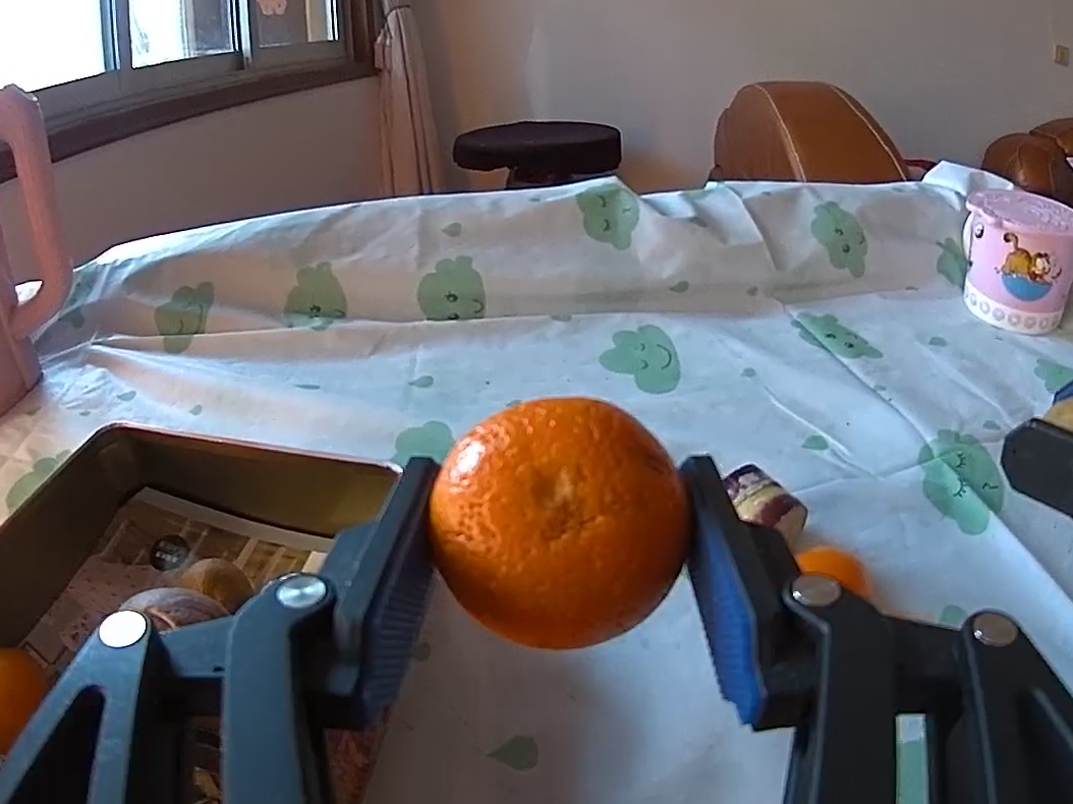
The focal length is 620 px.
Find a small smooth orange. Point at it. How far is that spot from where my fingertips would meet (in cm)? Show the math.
Where the fingertips would meet: at (558, 477), depth ≈ 13.1 cm
Small smooth orange: at (557, 507), depth ≈ 9.3 cm
Forward = object depth - fingertip depth = 9.3 - 13.1 = -3.8 cm
Right of the fingertips ≈ 0.0 cm
Down from the fingertips ≈ -0.5 cm
Straight-line distance = √(forward² + right² + down²) = √((-3.8)² + 0.0² + (-0.5)²) = 3.8 cm
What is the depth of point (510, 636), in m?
0.09
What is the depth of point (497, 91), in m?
2.49
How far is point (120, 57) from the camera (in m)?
1.09
